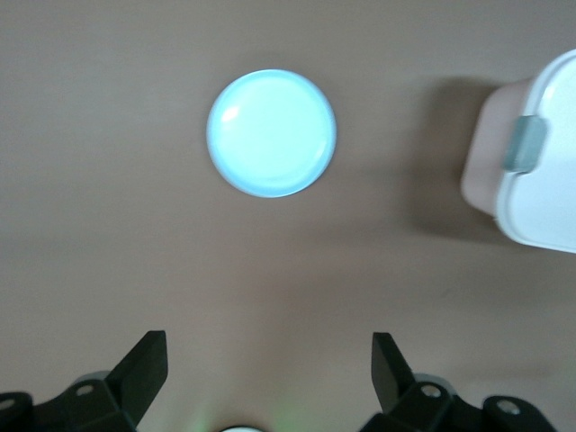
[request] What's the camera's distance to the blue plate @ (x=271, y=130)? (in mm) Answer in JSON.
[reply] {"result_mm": 527}
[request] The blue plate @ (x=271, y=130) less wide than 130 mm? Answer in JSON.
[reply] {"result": false}
